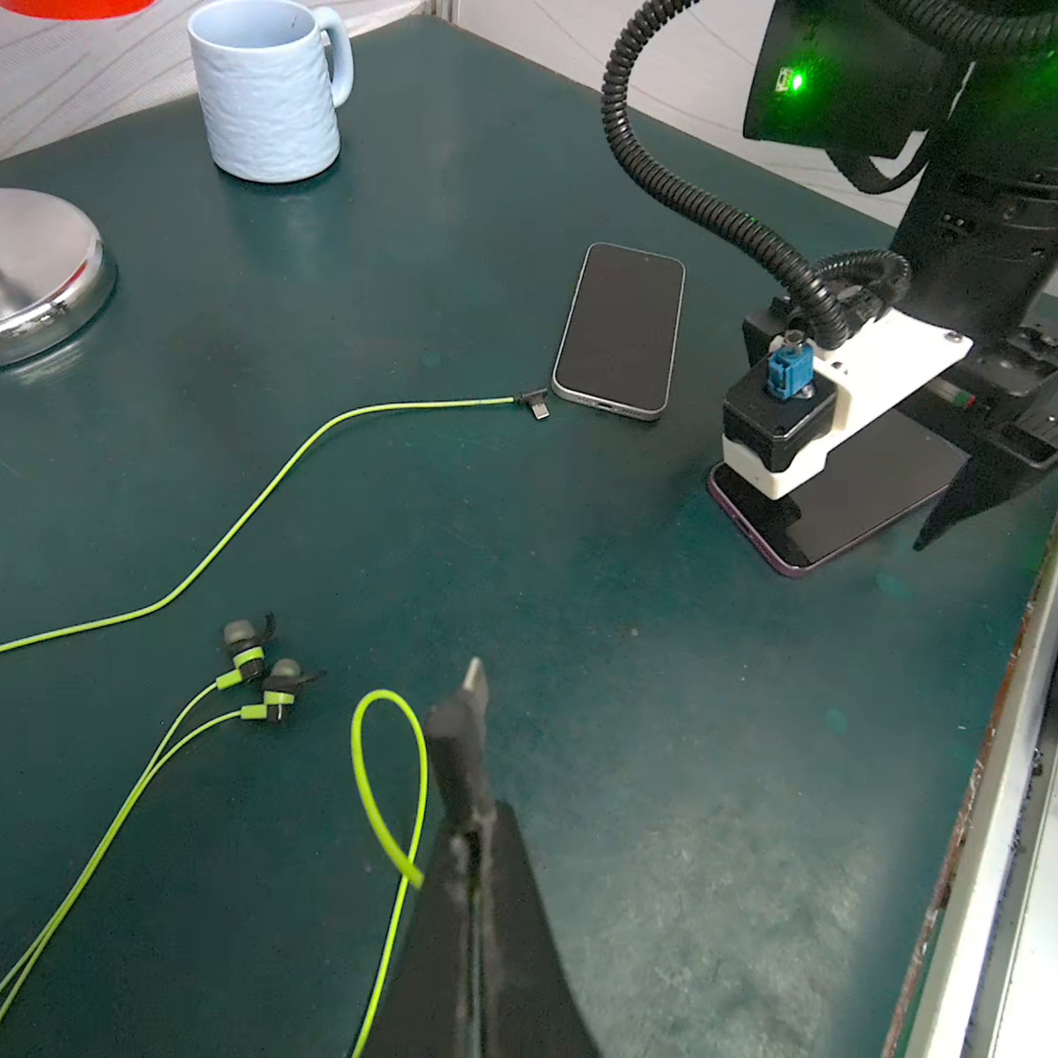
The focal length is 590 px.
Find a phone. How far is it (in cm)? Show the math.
Position in the image: (612, 372)
Edges: (569, 317), (676, 343)
Apparent size = √((676 − 569)² + (343 − 317)²) = 110 px
True size ≈ 7.2 cm
Depth = focal length × true size ÷ apparent size = 590 × 7.2 ÷ 110 = 38.6 cm
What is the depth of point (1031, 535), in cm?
33.0
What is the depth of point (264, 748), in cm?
24.4
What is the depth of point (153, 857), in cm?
22.1
